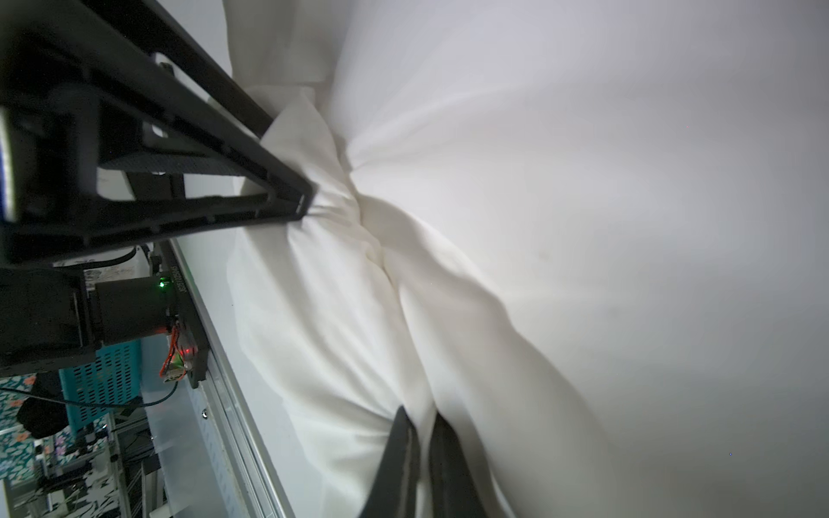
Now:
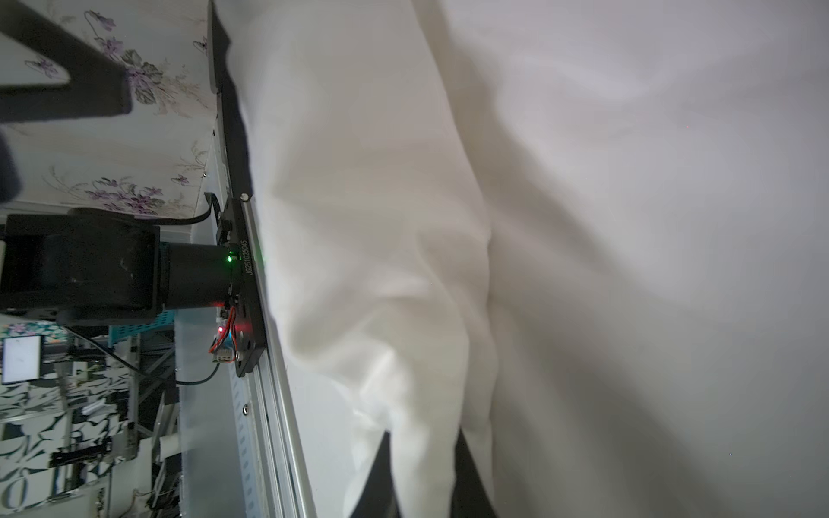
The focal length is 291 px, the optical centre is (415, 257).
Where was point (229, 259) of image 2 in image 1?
[162, 285]
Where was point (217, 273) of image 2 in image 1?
[152, 299]
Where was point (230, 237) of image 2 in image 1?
[161, 269]
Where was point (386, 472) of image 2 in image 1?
on the gripper
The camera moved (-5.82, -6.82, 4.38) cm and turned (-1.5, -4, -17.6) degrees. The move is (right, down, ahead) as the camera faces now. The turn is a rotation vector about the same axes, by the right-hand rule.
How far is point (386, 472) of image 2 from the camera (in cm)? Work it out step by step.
In image 1: it moves with the camera, so can't triangulate
Estimated depth ≈ 6.7 cm
